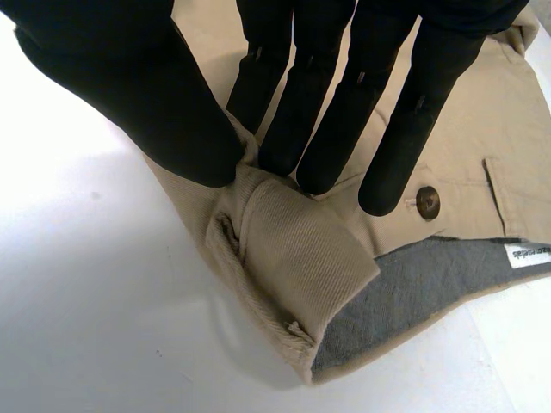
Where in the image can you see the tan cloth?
(284,249)

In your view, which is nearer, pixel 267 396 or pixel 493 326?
pixel 267 396

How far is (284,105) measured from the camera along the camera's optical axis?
0.424ft

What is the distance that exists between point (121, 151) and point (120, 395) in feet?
0.298

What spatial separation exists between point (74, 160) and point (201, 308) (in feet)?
0.251

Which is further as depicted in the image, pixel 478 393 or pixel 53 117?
pixel 478 393

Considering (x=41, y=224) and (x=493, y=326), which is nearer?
(x=41, y=224)

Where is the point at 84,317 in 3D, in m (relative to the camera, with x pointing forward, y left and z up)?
(0.116, 0.065, -0.039)

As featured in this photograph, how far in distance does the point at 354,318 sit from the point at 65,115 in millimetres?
152

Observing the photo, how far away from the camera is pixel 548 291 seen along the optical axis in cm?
23.6

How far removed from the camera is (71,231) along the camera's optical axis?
0.124 meters

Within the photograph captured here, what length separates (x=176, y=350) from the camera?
0.123 meters

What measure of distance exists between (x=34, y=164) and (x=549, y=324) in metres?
0.302

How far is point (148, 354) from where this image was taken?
0.119 metres

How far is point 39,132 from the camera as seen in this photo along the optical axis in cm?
13.1

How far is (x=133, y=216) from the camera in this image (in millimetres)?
133

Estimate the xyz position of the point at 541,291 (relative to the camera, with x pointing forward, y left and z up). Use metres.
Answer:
(0.232, -0.185, -0.061)

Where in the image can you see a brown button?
(428, 204)

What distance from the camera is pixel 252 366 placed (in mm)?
130
